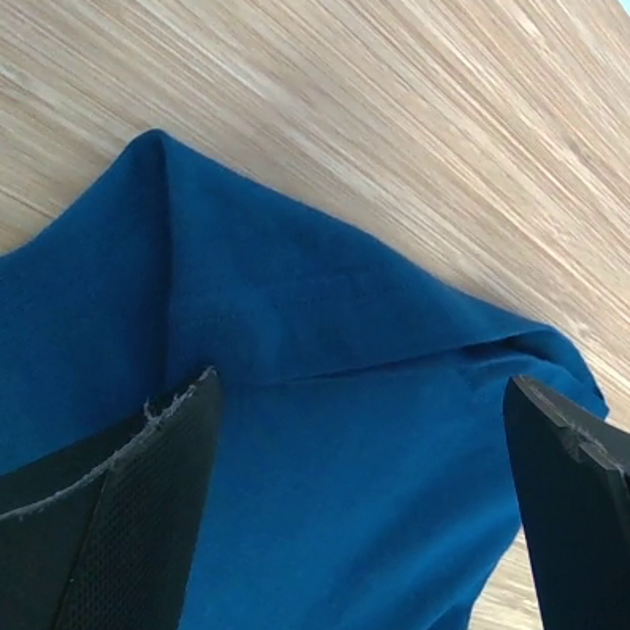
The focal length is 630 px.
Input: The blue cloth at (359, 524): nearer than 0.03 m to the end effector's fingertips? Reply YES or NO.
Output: NO
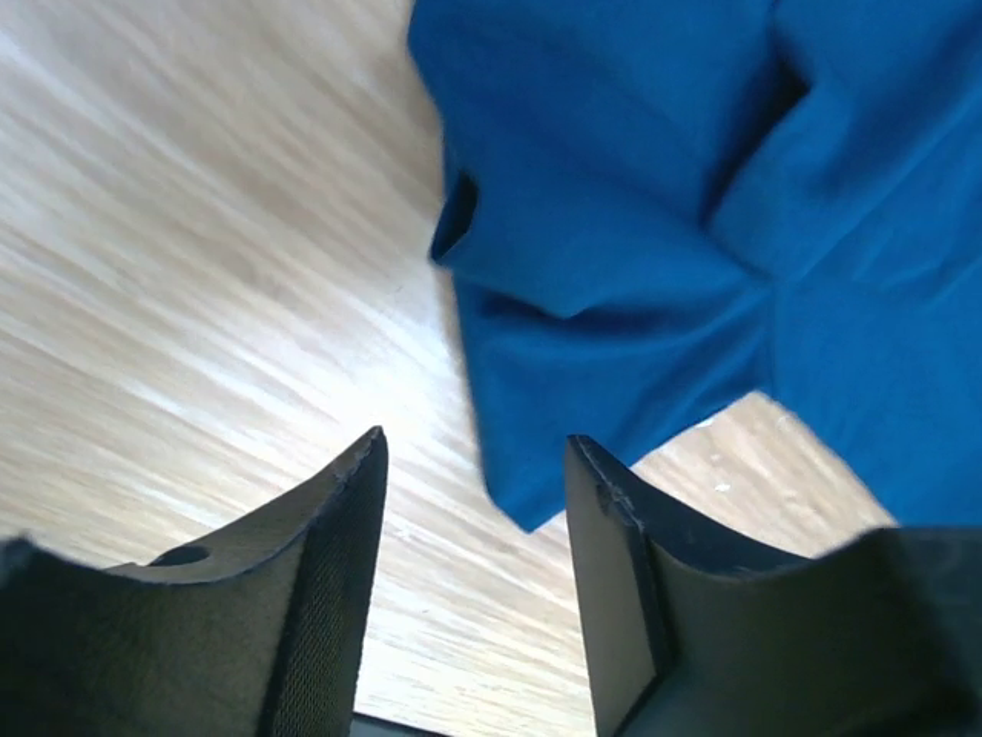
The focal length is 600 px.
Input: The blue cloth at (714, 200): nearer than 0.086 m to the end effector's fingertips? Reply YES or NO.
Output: NO
